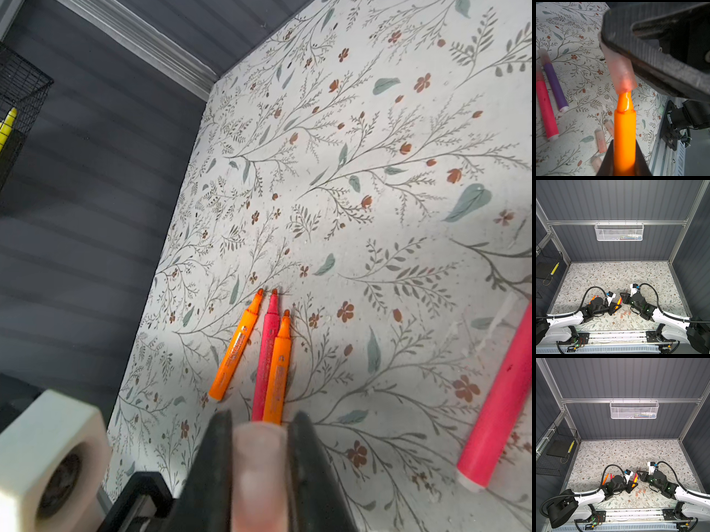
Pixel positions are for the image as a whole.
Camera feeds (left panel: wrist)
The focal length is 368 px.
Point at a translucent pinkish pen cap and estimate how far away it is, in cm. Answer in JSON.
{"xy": [260, 472], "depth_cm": 7.1}
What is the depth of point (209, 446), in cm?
7.6
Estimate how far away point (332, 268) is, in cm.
33.4
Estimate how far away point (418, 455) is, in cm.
22.4
